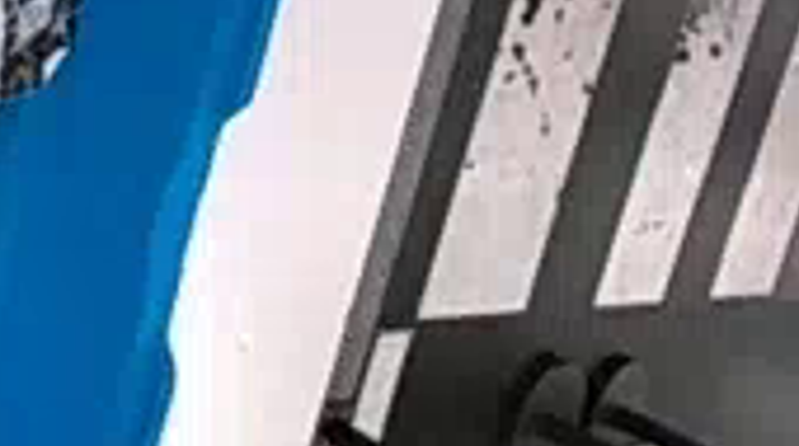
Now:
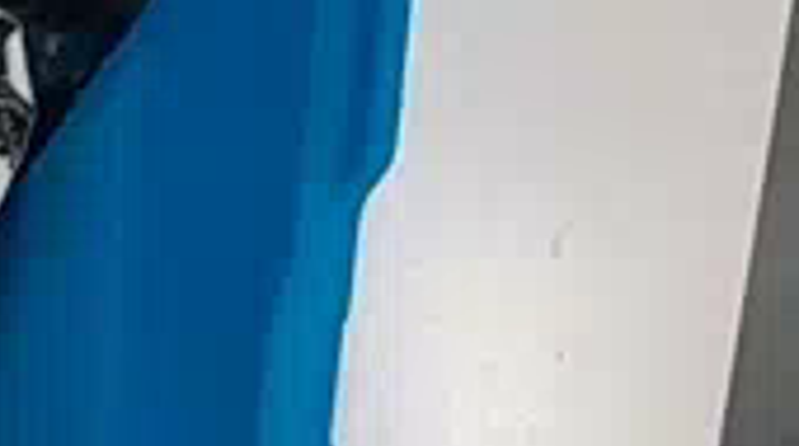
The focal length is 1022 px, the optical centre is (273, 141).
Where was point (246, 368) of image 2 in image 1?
[140, 216]
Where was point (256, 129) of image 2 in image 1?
[164, 69]
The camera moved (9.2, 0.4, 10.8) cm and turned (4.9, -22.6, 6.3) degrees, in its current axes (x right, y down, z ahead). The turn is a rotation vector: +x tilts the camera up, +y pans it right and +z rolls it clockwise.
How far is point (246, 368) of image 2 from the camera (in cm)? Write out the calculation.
Same point in image 1: (140, 216)
Lens distortion: small
Without the rotation = (140, 216) rotated by (-4.9, 22.6, -6.3) degrees = (565, 301)
Parallax in x = 565 - 246 = 319 px
Pixels from centre = 565 - 273 = 292 px
Depth = (focal length * move right - pixels from centre * move ahead) / parallax = (1022 * 9.2 - 292 * 10.8) / 319 = (9402.4 - 3153.6) / 319 = 6248.8 / 319 = 19.6 cm
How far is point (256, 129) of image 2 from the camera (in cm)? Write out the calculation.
Same point in image 1: (164, 69)
Lens distortion: small
Without the rotation = (164, 69) rotated by (-4.9, 22.6, -6.3) degrees = (572, 146)
Parallax in x = 572 - 256 = 316 px
Pixels from centre = 572 - 273 = 299 px
Depth = (focal length * move right - pixels from centre * move ahead) / parallax = (1022 * 9.2 - 299 * 10.8) / 316 = (9402.4 - 3229.2) / 316 = 6173.2 / 316 = 19.5 cm
